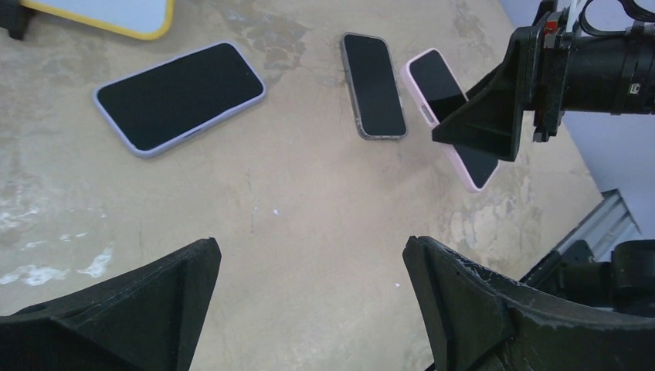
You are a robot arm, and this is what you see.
- measured depth of the spot at pixel (317, 255): 13.8 inches.
- depth of the spot at pixel (404, 76): 12.6 inches.
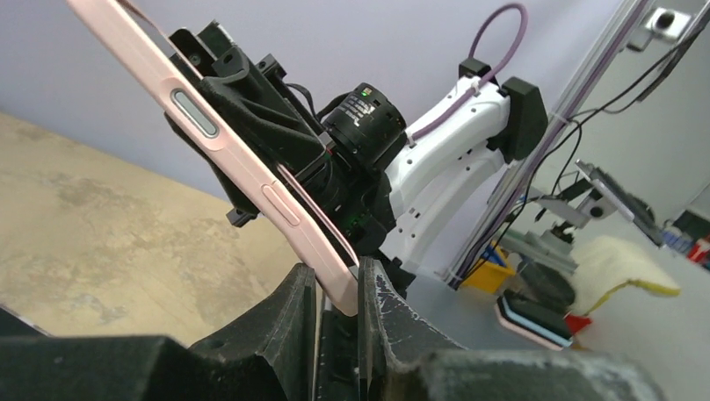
- measured depth of the spot at pixel (431, 94): 27.7 inches.
- depth of the spot at pixel (281, 116): 8.1 inches.
